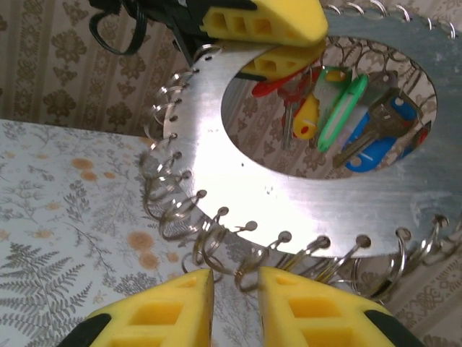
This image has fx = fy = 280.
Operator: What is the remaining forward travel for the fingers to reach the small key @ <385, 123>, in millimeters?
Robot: 72 millimeters
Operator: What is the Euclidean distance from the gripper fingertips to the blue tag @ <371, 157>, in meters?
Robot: 0.106 meters
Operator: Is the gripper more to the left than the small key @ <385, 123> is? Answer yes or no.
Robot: yes
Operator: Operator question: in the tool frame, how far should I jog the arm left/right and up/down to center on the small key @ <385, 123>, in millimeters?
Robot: 79 millimeters right; 34 millimeters up
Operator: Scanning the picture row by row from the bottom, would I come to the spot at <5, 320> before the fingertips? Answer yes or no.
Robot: yes
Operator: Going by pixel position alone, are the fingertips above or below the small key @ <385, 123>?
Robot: below
